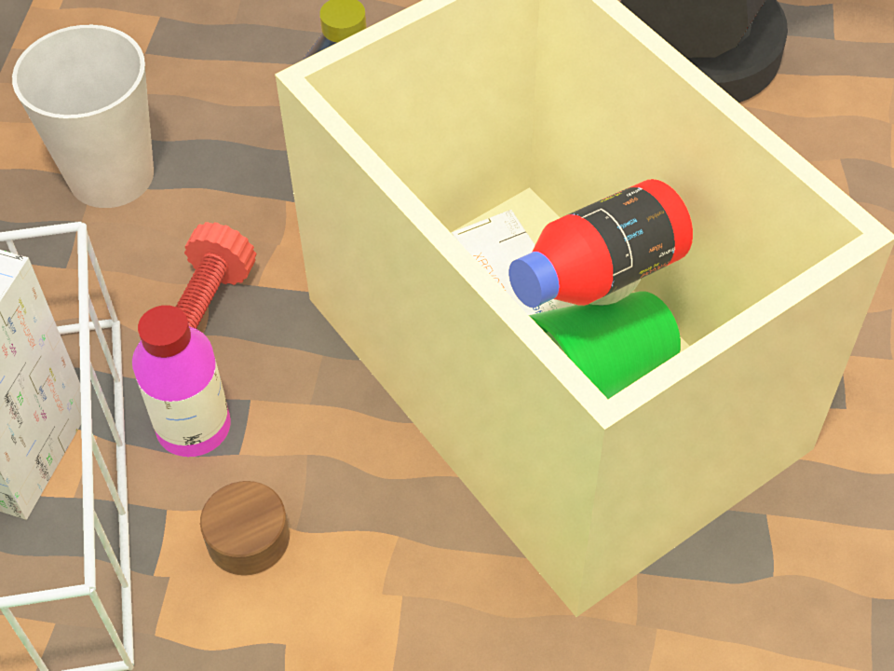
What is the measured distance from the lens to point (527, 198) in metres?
1.05

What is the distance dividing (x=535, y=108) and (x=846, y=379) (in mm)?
282

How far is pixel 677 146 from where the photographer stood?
0.86 metres

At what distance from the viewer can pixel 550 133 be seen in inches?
38.75

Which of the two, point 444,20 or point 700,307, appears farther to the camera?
point 700,307

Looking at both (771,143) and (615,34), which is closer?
(771,143)

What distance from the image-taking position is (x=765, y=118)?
3.597ft

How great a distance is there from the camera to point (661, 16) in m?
1.06

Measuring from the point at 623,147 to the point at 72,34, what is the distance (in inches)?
15.95

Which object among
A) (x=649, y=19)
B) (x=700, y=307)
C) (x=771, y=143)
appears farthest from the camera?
(x=649, y=19)

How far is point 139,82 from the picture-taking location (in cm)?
97.4

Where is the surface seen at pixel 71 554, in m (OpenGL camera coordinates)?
(-0.237, -0.138, -0.889)

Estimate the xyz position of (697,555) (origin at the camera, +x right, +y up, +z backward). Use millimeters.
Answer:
(157, -138, -882)

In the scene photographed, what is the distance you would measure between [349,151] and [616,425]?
224 mm

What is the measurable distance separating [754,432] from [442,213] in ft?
0.97

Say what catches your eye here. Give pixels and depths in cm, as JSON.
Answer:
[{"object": "cylinder", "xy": [245, 527], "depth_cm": 86.7}, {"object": "bottle", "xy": [604, 246], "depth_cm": 80.8}]

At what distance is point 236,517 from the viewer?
34.29 inches

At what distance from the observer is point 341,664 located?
2.770ft
